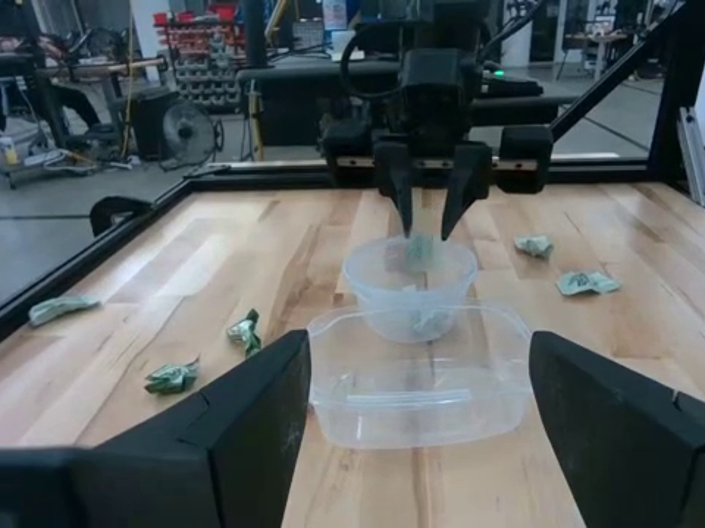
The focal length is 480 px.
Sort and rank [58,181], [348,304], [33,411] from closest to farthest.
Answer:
[33,411] < [348,304] < [58,181]

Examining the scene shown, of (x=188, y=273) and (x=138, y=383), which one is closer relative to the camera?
(x=138, y=383)

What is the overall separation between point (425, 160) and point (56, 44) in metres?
3.897

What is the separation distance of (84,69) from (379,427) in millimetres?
3837

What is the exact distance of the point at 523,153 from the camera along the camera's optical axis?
0.365 m

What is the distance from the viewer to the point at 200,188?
2.365ft

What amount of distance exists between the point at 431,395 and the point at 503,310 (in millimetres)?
123

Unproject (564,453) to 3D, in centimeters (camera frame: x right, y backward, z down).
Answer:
(4.0, -8.7, 3.6)

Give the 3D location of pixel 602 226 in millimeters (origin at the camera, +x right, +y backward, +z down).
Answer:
(289, -531, -43)

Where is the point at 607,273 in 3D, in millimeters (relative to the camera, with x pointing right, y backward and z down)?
(243, -439, 9)

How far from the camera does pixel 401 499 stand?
0.761ft

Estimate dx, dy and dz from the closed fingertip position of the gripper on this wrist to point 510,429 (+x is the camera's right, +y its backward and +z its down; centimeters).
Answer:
(7.3, -15.4, 7.3)

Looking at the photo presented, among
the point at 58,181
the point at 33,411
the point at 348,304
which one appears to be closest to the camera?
the point at 33,411

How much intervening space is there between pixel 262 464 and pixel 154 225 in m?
0.581

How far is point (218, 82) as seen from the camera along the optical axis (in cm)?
346.0

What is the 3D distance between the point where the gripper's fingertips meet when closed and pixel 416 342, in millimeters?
254

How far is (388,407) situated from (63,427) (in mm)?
201

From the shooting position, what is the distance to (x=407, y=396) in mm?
293

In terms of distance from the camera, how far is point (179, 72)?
3413mm

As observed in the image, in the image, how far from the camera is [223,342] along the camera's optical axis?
0.370 meters

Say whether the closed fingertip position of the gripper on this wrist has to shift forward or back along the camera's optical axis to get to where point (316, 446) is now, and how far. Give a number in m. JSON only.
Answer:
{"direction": "forward", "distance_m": 0.155}

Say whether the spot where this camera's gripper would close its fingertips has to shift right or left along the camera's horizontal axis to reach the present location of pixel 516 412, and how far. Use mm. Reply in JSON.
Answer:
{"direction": "right", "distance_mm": 80}

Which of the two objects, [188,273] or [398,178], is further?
[188,273]

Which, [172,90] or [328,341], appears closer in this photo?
[328,341]

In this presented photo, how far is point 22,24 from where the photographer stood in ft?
10.452

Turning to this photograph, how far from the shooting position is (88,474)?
0.122 ft

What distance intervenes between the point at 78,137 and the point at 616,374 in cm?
405.0
